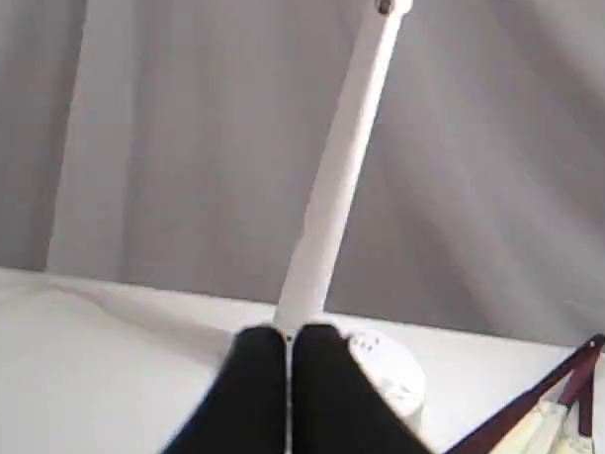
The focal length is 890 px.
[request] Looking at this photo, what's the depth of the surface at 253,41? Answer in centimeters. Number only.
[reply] 144.6
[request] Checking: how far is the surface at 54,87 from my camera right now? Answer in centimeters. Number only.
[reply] 145.9
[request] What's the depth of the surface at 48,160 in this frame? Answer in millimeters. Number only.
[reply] 1503
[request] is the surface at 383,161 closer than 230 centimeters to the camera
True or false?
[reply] True
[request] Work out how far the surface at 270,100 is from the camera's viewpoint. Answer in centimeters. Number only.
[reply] 148.4
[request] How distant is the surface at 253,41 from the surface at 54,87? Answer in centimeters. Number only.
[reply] 33.9
